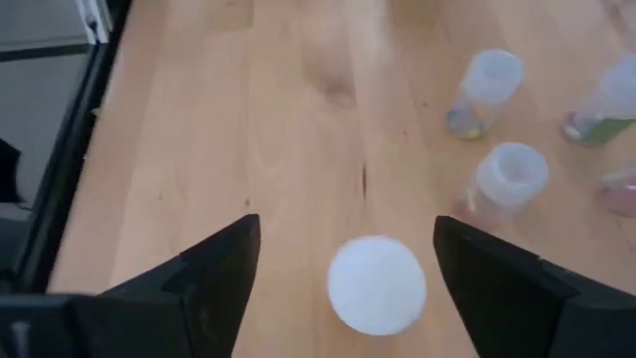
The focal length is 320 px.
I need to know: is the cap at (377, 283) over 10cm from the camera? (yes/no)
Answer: Yes.
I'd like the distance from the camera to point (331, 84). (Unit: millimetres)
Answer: 287mm.
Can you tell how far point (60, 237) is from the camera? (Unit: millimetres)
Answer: 241mm.
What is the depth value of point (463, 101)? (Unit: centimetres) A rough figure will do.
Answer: 23cm.
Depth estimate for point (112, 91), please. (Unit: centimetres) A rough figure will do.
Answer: 30cm.
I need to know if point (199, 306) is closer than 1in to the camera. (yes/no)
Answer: No.
